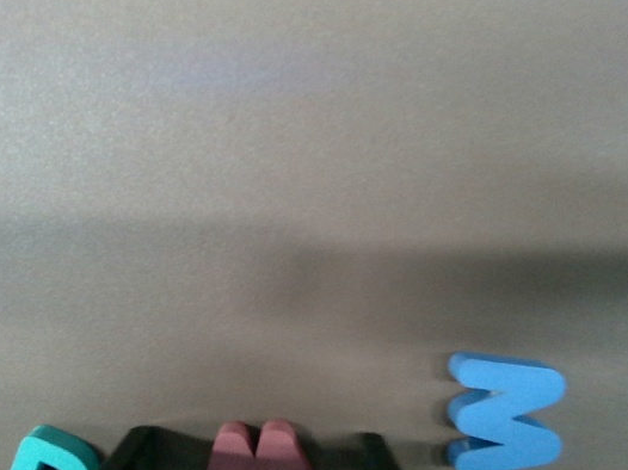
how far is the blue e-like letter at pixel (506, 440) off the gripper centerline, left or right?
7.7 centimeters to the right
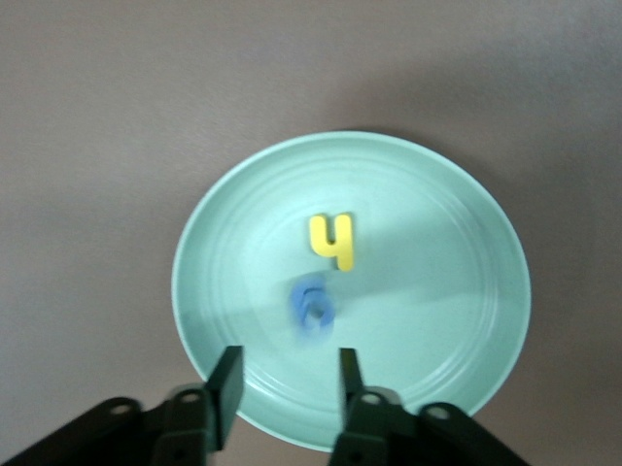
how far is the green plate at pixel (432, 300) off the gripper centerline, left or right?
8.2 centimeters to the right
